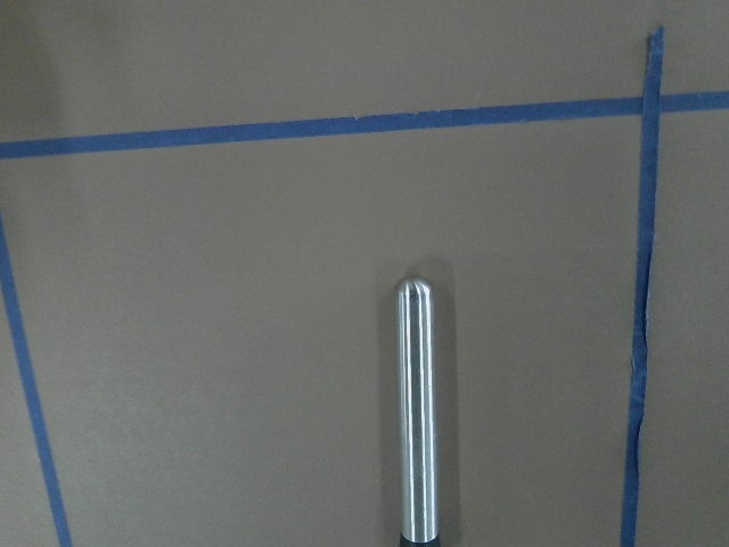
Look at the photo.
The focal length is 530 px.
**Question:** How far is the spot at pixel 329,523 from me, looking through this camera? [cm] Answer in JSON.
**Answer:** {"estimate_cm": 37.0}

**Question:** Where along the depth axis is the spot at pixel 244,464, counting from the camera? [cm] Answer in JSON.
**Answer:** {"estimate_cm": 36.2}

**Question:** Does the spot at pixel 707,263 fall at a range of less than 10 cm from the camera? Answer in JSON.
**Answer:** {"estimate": false}

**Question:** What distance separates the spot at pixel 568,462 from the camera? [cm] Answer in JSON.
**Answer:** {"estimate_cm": 34.8}

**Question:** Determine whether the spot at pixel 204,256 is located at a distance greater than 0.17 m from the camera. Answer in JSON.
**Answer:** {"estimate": true}

